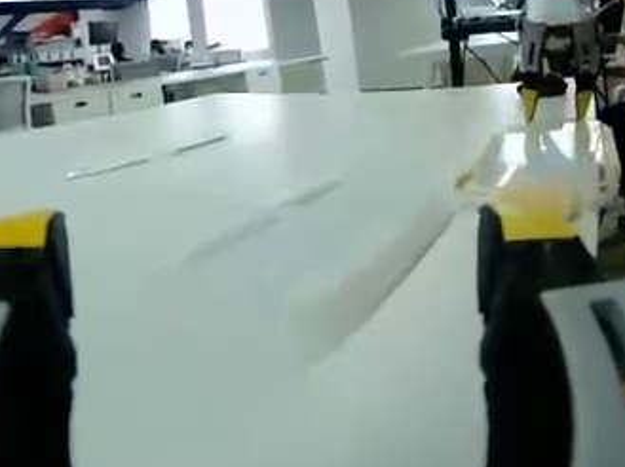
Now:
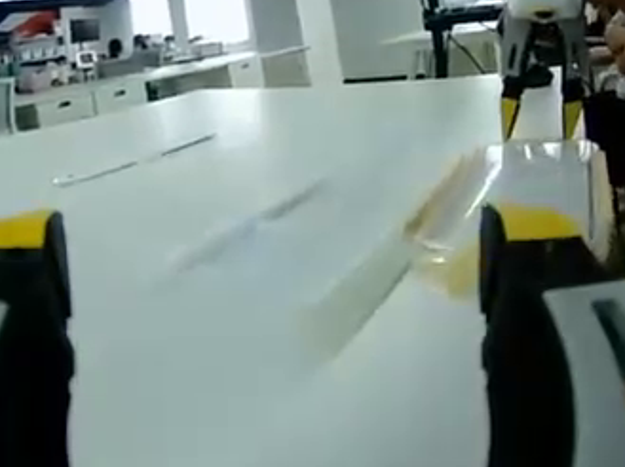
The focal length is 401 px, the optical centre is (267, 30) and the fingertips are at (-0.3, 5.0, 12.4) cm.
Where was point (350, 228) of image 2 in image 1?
[360, 226]
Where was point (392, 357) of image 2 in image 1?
[395, 351]
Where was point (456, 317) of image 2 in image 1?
[461, 312]
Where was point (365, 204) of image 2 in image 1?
[376, 202]
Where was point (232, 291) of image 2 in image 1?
[238, 285]
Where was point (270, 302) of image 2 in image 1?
[275, 296]
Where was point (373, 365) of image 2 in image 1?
[375, 358]
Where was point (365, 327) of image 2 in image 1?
[370, 321]
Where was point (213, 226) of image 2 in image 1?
[222, 224]
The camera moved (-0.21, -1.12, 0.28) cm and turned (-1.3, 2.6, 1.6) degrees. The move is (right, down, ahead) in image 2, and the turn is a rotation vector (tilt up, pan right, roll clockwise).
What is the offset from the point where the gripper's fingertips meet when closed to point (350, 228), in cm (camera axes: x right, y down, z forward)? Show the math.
Match in image 1: (360, 226)
Lens distortion: large, but it mostly cancels out here
Corrected for the turn = (360, 226) rotated by (1.3, -2.6, -1.6) degrees = (345, 211)
Disparity in y = 211 − 228 = -17 px
Pixels from centre = 211 − 30 = 181 px
Depth = (focal length × move down − pixels from centre × move ahead) / disparity = (401 × (-1.12) − 181 × 0.28) / (-17) = (-449.12 − 50.68) / (-17) = -499.8 / (-17) = 29.4 cm
Right of the camera ≈ 6.8 cm
Down from the camera ≈ 16.3 cm
From the fingertips = (right, down, depth) − fingertips = (6.8, 16.3, 29.4) − (-0.3, 5.0, 12.4) = (7.1, 11.3, 17.0) cm
Is that point where the fingertips would close? no
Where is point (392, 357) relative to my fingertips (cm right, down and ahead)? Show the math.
Match in image 1: (395, 351)
Lens distortion: too large to triangulate
Depth by eye ≈ 14.0 cm
Right of the camera ≈ 6.1 cm
Down from the camera ≈ 16.1 cm
From the fingertips = (right, down, depth) − fingertips = (6.1, 16.1, 14.0) − (-0.3, 5.0, 12.4) = (6.4, 11.1, 1.6) cm
Is that point where the fingertips would close? no
